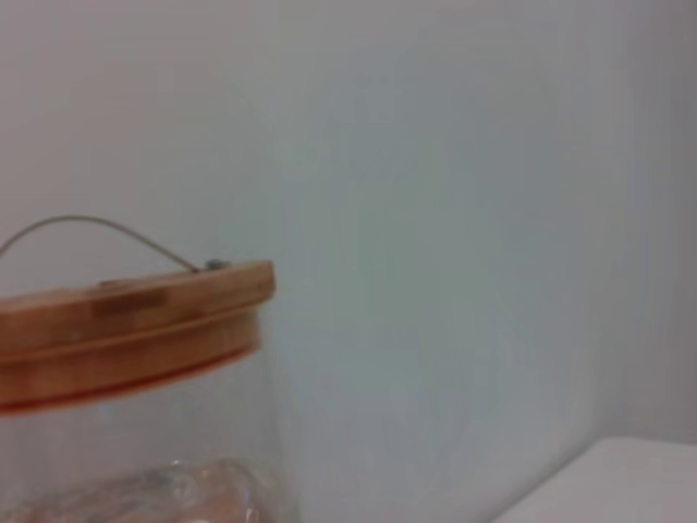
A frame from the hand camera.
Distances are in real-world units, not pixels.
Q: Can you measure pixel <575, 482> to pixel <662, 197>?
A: ~43.4 centimetres.
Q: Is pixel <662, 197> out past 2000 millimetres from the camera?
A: No.
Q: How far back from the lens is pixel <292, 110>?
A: ~49.7 centimetres.
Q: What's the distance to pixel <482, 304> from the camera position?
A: ~66.8 centimetres.
